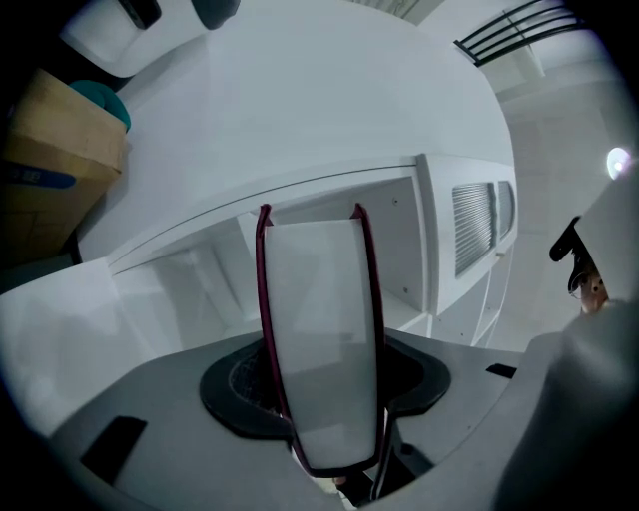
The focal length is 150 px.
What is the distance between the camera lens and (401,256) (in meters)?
0.284

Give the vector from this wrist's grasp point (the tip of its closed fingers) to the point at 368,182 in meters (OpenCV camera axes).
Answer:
(0.054, -0.152, 0.081)

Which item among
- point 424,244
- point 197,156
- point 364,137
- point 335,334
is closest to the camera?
point 335,334

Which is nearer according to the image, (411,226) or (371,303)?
(371,303)

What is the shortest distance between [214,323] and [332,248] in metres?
0.446

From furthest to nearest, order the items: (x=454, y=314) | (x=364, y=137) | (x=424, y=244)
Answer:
(x=454, y=314)
(x=364, y=137)
(x=424, y=244)

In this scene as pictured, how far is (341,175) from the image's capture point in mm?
174

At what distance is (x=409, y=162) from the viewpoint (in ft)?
0.628

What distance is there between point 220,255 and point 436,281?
0.500 m

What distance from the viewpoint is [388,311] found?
0.973ft

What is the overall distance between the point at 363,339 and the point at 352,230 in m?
0.059

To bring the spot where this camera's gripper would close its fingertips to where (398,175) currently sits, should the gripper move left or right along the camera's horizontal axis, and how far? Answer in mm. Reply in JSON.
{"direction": "right", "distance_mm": 102}

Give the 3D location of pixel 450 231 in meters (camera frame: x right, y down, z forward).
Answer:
(0.220, -0.039, 0.214)

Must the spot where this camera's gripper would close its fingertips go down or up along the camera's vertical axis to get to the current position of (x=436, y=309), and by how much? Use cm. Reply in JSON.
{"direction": "down", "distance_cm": 5.6}

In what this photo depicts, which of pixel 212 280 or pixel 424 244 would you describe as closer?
pixel 424 244

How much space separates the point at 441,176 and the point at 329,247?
9.82 inches

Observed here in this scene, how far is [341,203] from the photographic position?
0.412 meters

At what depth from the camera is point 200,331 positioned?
0.913 ft

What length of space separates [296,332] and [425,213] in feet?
0.830

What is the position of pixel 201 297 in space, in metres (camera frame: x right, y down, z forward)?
(-0.324, 0.118, 0.325)

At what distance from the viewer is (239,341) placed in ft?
0.220

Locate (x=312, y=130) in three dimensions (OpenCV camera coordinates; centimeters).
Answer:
(-3.3, -34.4, 34.9)

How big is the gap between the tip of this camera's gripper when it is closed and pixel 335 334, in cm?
4.1

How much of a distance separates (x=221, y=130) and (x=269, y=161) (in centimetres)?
17.9

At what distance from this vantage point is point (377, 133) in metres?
0.387

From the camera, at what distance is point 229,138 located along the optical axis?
0.307 meters

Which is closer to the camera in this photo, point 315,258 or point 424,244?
point 315,258
